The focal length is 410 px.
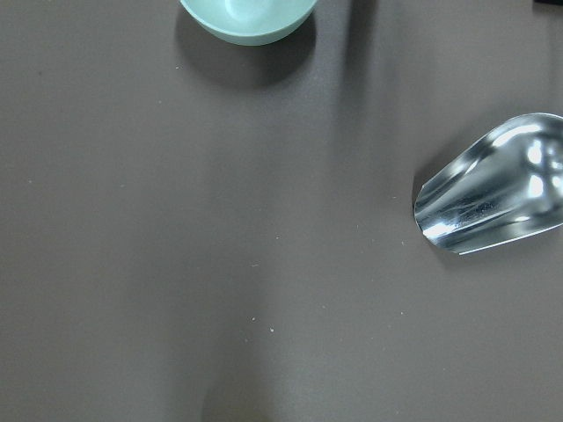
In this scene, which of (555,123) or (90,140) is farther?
(90,140)

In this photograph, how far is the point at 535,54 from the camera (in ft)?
1.28

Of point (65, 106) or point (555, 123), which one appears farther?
point (65, 106)

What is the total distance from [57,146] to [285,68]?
0.23m

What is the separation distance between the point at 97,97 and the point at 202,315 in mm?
231

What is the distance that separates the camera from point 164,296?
373 millimetres

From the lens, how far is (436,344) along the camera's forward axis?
14.46 inches

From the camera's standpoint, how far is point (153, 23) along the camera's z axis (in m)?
0.40

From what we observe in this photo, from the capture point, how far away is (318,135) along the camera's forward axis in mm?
385

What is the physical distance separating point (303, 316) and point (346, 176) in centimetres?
13.5

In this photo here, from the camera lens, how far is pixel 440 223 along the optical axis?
365 mm

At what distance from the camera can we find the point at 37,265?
0.38 meters

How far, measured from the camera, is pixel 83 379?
0.37m

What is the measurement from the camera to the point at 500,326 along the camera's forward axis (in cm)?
36.8

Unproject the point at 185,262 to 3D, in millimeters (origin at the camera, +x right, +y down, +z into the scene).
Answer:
(-89, 49, 376)

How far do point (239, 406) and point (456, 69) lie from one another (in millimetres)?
374

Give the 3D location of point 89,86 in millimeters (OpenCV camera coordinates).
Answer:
(-185, -119, 391)

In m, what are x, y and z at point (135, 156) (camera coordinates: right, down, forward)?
(-0.138, -0.050, 0.384)

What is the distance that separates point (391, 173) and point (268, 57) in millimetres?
162

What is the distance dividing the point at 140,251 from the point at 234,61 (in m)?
0.20
